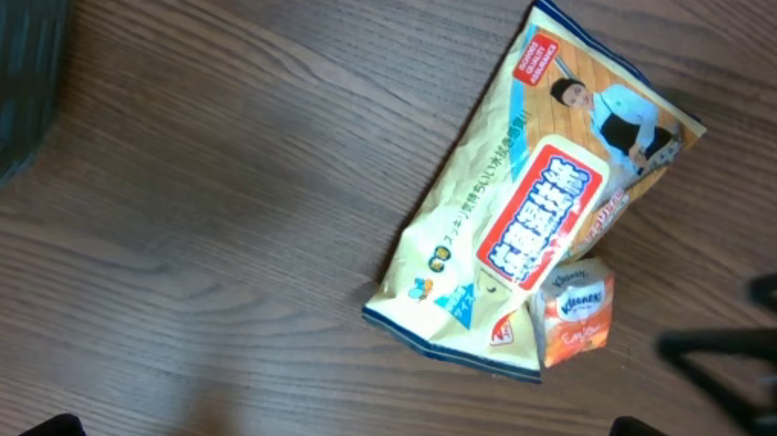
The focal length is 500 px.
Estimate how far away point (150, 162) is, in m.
0.31
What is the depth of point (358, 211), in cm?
33.9
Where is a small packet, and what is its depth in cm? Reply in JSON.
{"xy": [572, 299], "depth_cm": 34.0}
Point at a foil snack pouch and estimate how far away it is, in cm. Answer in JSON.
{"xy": [575, 136], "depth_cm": 32.2}
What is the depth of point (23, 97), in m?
0.24
